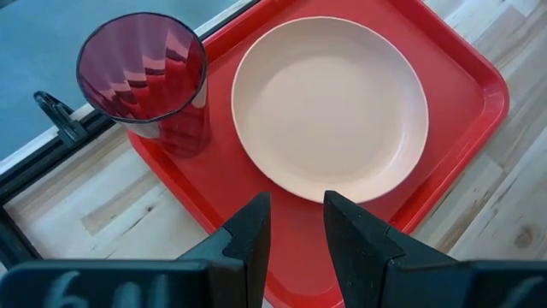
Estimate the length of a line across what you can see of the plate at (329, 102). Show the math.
Physical size ≈ 25.0 cm
Edge pixels: (232, 109), (426, 109)
Size in the image = 426 - 232 = 194 px
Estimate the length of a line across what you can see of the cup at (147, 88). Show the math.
Physical size ≈ 9.0 cm
Edge pixels: (125, 126), (187, 25)
Size in the image = √((187 - 125)² + (126 - 25)²) = 119 px
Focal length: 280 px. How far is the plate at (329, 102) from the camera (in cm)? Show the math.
Distance from the camera = focal length × physical size / size in the image = 280 × 25.0 / 194 = 36.1 cm
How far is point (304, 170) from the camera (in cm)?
34.7
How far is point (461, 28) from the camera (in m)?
0.446
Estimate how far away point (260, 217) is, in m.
0.080
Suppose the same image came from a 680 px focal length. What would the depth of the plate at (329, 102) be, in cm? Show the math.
Distance from the camera = focal length × physical size / size in the image = 680 × 25.0 / 194 = 87.6 cm
